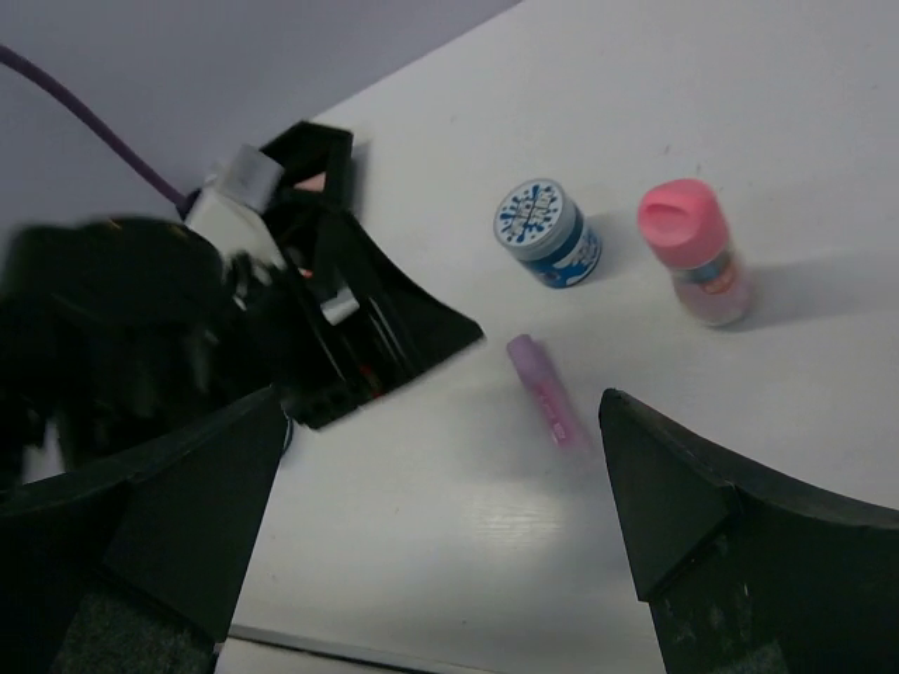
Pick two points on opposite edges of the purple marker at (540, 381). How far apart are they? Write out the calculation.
True span ≈ 10.2 cm
Endpoints: (518, 336), (574, 448)
Span in pixels = sqrt((574 - 518)^2 + (448 - 336)^2) = 125 px
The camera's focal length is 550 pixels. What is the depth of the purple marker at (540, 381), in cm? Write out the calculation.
Depth = focal length * true span / span in pixels = 550 * 10.2 / 125 = 44.9 cm
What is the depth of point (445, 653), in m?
0.406
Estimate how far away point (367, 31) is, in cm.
71.8
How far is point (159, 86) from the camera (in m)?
0.828
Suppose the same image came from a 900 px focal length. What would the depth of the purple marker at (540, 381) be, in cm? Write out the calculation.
Depth = focal length * true span / span in pixels = 900 * 10.2 / 125 = 73.4 cm
